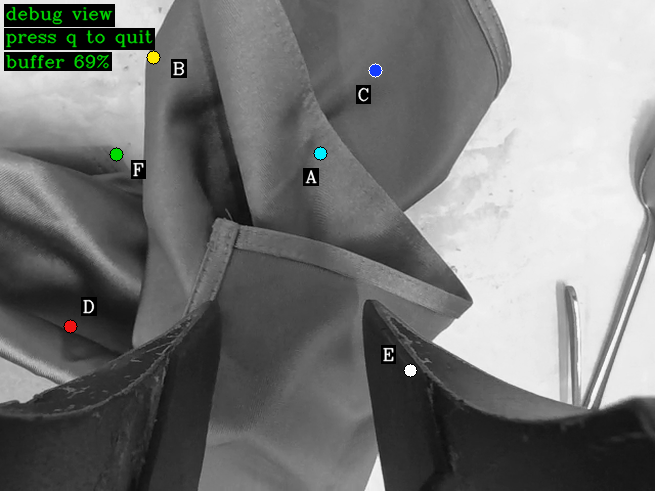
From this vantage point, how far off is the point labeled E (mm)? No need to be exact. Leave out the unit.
90
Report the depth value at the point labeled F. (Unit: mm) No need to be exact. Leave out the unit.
191
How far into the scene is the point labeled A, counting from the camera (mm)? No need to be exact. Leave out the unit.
175
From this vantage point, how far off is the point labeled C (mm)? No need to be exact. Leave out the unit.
195
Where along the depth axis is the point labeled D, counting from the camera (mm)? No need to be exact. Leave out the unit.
186
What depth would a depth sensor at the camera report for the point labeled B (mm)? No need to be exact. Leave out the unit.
174
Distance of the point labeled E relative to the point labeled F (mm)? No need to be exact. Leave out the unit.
164
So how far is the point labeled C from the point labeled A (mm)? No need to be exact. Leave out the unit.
51
